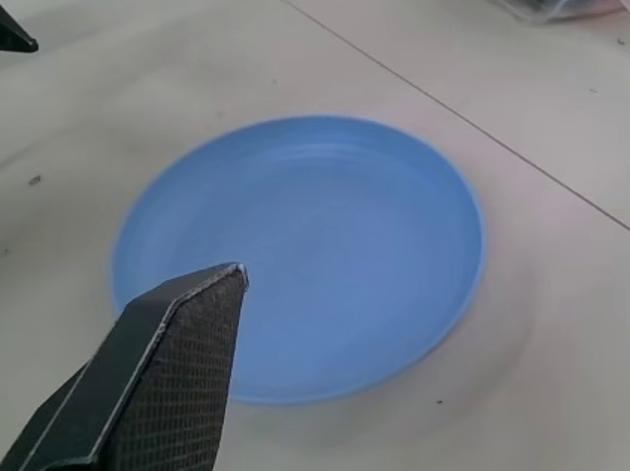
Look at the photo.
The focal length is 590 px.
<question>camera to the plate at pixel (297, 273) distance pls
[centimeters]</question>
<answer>31.6 cm</answer>
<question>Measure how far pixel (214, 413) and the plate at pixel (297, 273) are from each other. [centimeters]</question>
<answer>22.9 cm</answer>
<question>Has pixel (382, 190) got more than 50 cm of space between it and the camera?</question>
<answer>Nope</answer>
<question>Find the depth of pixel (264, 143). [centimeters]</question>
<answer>37.1 cm</answer>
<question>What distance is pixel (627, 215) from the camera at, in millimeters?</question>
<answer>325 mm</answer>
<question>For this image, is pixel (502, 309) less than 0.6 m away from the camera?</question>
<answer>Yep</answer>
